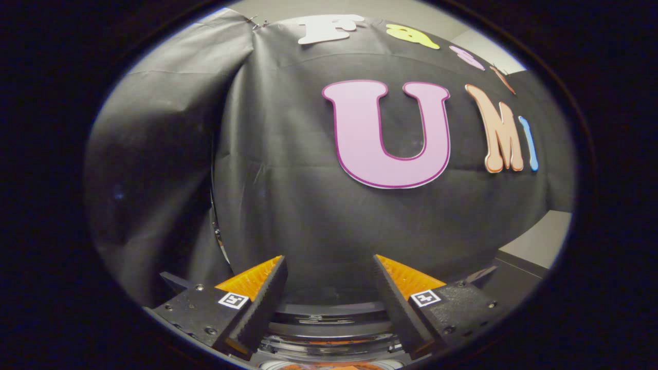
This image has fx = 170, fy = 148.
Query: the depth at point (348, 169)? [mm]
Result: 338
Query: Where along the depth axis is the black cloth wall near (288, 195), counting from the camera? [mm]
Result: 347
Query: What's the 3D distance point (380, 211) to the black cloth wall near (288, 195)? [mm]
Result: 197
